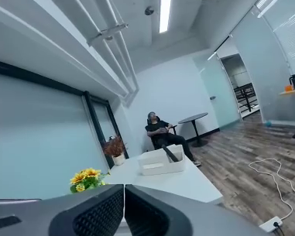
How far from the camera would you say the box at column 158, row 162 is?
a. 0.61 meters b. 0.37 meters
a.
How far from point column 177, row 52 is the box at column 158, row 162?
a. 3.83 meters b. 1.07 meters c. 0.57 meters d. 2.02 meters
a.
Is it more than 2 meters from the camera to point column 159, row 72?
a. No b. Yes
b.
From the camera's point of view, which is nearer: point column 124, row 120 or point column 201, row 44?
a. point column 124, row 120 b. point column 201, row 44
a.
